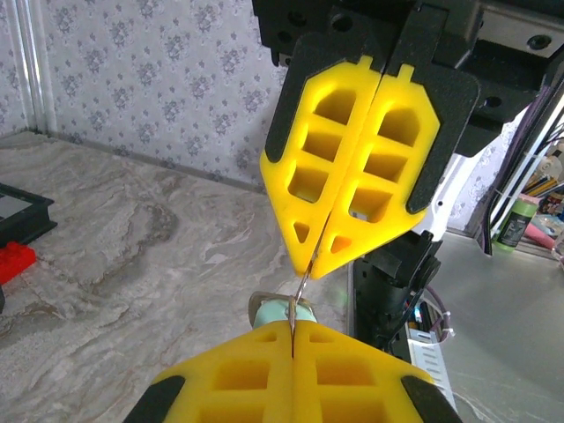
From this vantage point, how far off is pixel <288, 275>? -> approximately 20.6in
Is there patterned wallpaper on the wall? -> Yes, the wall has floral wallpaper.
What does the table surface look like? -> Grey-brown marble pattern
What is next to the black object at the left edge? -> A red object
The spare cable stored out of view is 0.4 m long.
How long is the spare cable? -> 0.4 m
